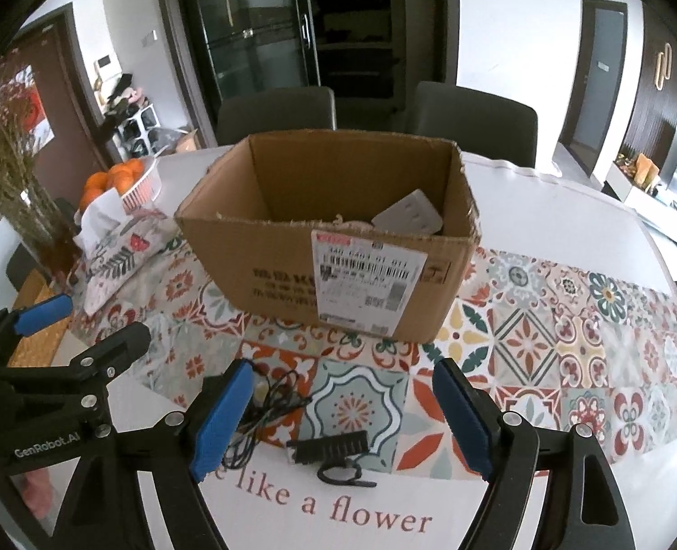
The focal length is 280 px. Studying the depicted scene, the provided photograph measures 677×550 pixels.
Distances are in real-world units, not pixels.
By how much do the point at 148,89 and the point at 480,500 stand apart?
7.643 feet

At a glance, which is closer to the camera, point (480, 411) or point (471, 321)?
point (480, 411)

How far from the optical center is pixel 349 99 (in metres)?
1.481

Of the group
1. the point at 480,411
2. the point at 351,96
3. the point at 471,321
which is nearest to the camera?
the point at 480,411

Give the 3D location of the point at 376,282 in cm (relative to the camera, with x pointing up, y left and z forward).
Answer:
(-0.5, -2.8, 20.0)

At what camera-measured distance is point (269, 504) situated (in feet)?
0.600

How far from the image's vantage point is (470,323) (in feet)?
0.923

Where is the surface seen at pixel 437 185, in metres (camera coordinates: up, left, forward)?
(0.097, -0.106, 0.275)

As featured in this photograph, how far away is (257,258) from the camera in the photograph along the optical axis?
0.214 meters

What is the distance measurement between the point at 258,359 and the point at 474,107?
768 mm

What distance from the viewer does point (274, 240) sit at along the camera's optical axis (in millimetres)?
191

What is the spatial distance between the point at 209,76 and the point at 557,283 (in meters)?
1.948

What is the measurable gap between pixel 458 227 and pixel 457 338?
133 millimetres

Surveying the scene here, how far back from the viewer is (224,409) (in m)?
0.080

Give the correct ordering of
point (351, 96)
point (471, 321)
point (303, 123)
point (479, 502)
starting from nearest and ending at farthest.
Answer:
1. point (479, 502)
2. point (471, 321)
3. point (303, 123)
4. point (351, 96)

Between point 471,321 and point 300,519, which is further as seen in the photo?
point 471,321

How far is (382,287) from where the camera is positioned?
0.204 meters

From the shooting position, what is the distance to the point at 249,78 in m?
1.291

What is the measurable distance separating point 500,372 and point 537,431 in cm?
21.7

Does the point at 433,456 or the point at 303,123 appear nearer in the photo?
the point at 433,456

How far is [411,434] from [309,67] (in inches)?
63.20

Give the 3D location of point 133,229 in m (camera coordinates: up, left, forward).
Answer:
(0.080, 0.340, 0.365)

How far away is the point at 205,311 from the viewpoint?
32.4cm
